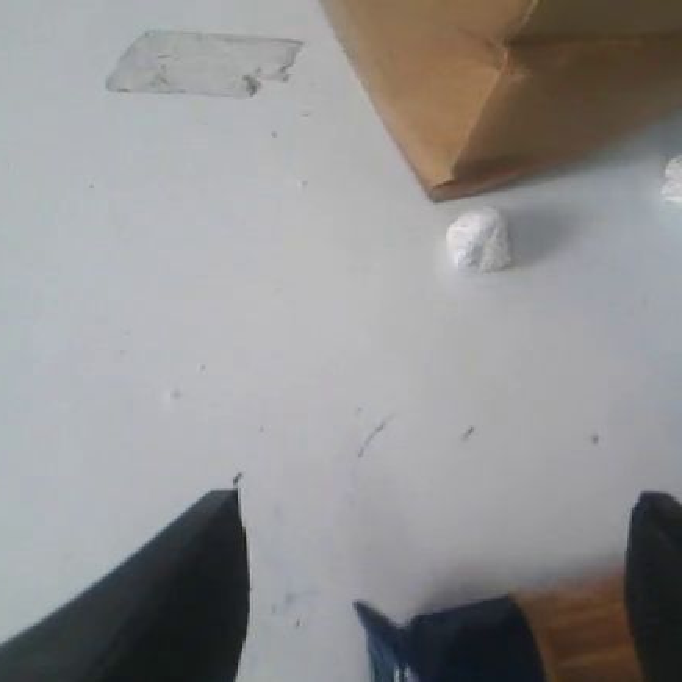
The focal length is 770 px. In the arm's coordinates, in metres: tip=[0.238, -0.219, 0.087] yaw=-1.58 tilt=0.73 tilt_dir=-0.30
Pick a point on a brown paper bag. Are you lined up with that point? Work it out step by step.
Brown paper bag: at (490, 89)
Spot straight below the gripper: (363, 568)
Error right in the image: about 0.016 m
Error up in the image: about 0.100 m
Image right, in the arm's axes = (cos(yaw), sin(yaw)) = (cos(-1.58), sin(-1.58)) = (-0.009, -1.000)
Image up, in the arm's axes = (-sin(yaw), cos(yaw)) = (1.000, -0.009)
Move = error right * image right + error up * image up = 0.016 * (-0.009, -1.000) + 0.100 * (1.000, -0.009) = (0.100, -0.017) m
New position = tip + move = (0.238, -0.219) + (0.100, -0.017) = (0.338, -0.236) m
Distance to move = sqrt(0.100^2 + (-0.017)^2) = 0.101 m
Lined up (within 0.02 m)? 0.101 >= 0.02, so no
